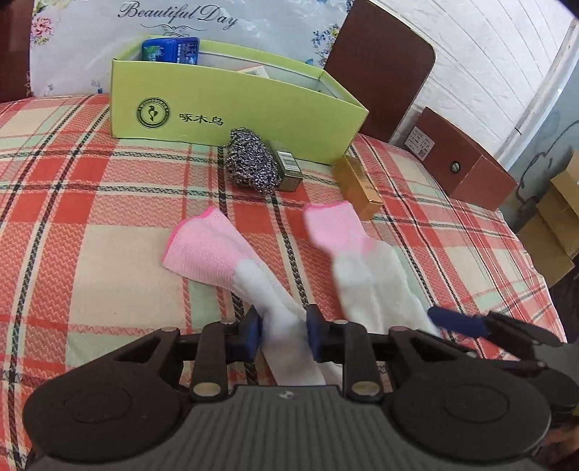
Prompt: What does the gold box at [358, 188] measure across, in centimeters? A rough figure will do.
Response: 3

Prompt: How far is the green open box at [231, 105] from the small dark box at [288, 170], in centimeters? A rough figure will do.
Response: 9

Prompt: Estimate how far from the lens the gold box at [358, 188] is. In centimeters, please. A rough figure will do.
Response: 28

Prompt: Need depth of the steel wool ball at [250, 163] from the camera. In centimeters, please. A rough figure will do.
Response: 22

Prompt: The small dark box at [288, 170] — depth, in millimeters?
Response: 253

